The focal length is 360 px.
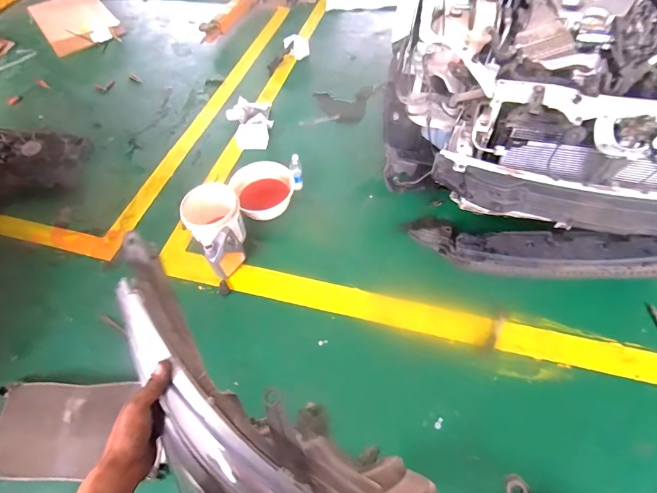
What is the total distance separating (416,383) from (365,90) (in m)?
1.816

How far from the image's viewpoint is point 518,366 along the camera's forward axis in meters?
1.423

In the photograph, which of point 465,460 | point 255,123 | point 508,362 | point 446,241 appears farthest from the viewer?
point 255,123

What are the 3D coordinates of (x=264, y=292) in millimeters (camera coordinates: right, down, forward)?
(-298, 214, 1691)

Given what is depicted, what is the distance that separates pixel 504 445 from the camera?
131.3cm

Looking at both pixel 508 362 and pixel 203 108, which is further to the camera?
pixel 203 108

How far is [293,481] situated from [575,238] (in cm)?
156.0

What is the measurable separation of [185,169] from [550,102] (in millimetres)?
1819

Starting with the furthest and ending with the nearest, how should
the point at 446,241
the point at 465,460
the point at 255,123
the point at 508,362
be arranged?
the point at 255,123, the point at 446,241, the point at 508,362, the point at 465,460

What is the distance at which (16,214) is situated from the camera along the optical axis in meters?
2.080

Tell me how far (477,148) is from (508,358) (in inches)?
33.06

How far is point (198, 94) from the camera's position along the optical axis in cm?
239.2

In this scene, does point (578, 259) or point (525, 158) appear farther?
point (578, 259)

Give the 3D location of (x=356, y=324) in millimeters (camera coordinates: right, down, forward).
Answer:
(118, 332, 1532)

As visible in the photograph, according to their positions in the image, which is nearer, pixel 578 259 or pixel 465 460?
pixel 465 460

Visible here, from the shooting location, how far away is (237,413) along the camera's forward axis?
1.509 ft

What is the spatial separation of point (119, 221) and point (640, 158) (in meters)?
2.248

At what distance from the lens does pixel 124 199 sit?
1.992 meters

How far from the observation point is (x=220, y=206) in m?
1.742

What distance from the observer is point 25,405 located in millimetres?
1403

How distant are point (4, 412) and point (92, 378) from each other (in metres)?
0.290

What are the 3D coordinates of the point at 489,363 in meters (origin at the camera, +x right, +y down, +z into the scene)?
(0.641, 0.465, 1.436)

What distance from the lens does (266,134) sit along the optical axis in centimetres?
224.4
